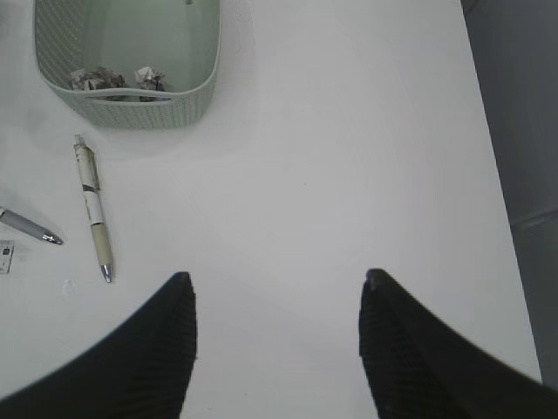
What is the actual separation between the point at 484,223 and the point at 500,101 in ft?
0.803

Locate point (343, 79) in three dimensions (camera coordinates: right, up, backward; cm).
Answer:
(7.3, 13.0, -49.7)

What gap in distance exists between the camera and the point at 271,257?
1.394 feet

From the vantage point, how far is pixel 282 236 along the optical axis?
1.419 feet

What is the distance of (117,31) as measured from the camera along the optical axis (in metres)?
0.474

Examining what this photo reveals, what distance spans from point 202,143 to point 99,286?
170mm

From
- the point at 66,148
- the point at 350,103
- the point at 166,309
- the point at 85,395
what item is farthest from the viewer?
the point at 350,103

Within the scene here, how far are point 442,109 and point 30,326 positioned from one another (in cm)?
47.7

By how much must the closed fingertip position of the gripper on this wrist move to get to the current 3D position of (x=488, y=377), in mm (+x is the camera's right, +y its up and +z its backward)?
(35, -4, 52)

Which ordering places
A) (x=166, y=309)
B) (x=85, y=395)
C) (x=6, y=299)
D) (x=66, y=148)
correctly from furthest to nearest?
(x=66, y=148)
(x=6, y=299)
(x=166, y=309)
(x=85, y=395)

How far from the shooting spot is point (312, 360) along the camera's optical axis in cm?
40.2

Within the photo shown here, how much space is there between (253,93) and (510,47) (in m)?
0.384

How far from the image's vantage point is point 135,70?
46.4 centimetres

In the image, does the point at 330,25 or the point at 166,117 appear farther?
the point at 330,25

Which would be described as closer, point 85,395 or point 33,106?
point 85,395

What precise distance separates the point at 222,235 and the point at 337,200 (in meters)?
0.126

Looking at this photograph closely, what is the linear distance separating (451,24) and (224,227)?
0.382 m

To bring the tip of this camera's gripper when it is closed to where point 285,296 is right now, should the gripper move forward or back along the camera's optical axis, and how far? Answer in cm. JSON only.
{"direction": "forward", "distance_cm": 29.4}

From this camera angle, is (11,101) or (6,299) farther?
(11,101)

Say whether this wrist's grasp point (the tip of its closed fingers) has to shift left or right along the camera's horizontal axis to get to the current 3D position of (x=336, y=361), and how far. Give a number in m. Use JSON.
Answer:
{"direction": "right", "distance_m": 0.053}

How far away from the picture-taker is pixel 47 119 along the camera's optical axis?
1.428 ft

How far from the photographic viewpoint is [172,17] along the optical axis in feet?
1.602

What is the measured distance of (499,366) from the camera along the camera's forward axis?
74 millimetres

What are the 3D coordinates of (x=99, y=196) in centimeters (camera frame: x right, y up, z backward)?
(-17.6, -0.4, -41.9)

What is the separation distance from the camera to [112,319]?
388 mm

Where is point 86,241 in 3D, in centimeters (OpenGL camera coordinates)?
(-18.2, -4.6, -40.5)

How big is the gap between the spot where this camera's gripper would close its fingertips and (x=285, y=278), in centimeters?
30.5
